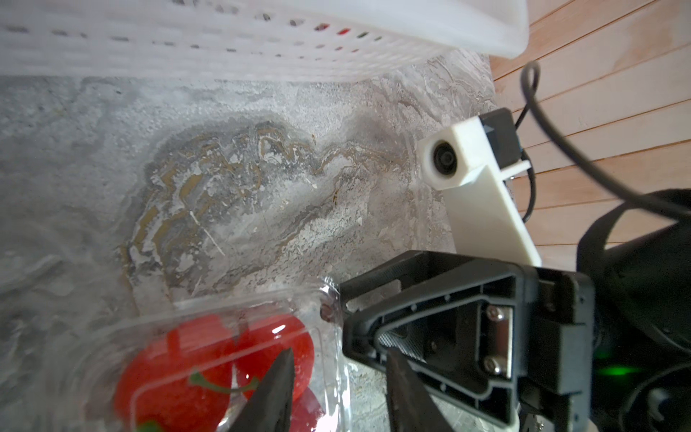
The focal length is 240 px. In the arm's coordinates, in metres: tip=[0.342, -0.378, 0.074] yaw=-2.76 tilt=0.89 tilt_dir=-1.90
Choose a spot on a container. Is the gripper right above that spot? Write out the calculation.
Container: at (92, 371)
Going straight down, the gripper lands at: (277, 328)
Error right in the picture ≈ -0.075 m
Error up in the picture ≈ -0.004 m
Picture right, in the arm's axes = (cos(yaw), sin(yaw)) = (cos(-2.76), sin(-2.76)) = (-0.928, -0.372)
Picture up, in the arm's axes = (-sin(yaw), cos(yaw)) = (0.372, -0.928)
Move = error right * picture right + error up * picture up = -0.075 * (-0.928, -0.372) + (-0.004) * (0.372, -0.928) = (0.068, 0.032) m
New position = tip + move = (0.342, -0.378) + (0.068, 0.032) = (0.410, -0.346) m
Length of the move = sqrt(0.068^2 + 0.032^2) = 0.075 m
Lined up (within 0.02 m)? 0.075 >= 0.02, so no
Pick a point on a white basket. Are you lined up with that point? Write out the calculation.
White basket: at (130, 41)
Going straight down, the gripper lands at: (277, 328)
Error right in the picture ≈ -0.073 m
Error up in the picture ≈ 0.096 m
Picture right, in the arm's axes = (cos(yaw), sin(yaw)) = (cos(-2.76), sin(-2.76)) = (-0.928, -0.372)
Picture up, in the arm's axes = (-sin(yaw), cos(yaw)) = (0.372, -0.928)
Move = error right * picture right + error up * picture up = -0.073 * (-0.928, -0.372) + 0.096 * (0.372, -0.928) = (0.103, -0.062) m
New position = tip + move = (0.342, -0.378) + (0.103, -0.062) = (0.445, -0.440) m
Length of the move = sqrt(0.103^2 + (-0.062)^2) = 0.120 m
Lined up (within 0.02 m)? 0.120 >= 0.02, so no
